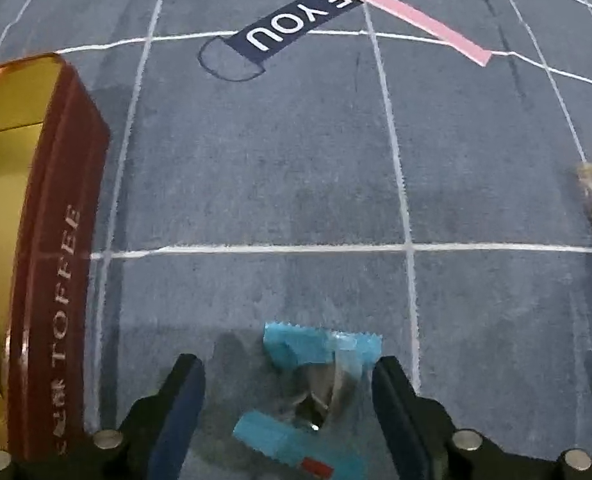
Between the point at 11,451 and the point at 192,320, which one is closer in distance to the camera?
the point at 11,451

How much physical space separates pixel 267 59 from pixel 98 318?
14.7 cm

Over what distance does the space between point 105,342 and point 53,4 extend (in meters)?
0.242

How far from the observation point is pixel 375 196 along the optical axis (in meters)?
0.164

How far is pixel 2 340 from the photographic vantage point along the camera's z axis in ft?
0.439

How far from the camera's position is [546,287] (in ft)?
0.506

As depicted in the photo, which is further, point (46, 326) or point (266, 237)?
point (266, 237)

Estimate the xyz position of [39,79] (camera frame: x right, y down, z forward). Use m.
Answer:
(-0.113, -0.073, 0.136)

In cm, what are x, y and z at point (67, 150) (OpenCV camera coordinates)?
(-8.6, -3.5, 12.7)

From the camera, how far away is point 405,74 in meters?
0.188

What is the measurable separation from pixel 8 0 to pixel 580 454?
413 millimetres

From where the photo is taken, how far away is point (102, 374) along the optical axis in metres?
0.134

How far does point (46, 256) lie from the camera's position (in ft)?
0.371

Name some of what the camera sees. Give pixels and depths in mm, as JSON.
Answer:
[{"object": "dark red TOFFEE tin", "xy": [64, 265], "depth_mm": 126}, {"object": "small blue-ended candy packet", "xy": [314, 412], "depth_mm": 133}, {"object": "pink strip", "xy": [415, 18], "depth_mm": 206}]

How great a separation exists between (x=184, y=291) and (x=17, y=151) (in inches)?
4.80

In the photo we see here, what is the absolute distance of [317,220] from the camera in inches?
6.27

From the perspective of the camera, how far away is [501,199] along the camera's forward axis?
6.59 inches

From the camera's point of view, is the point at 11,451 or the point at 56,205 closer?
the point at 11,451
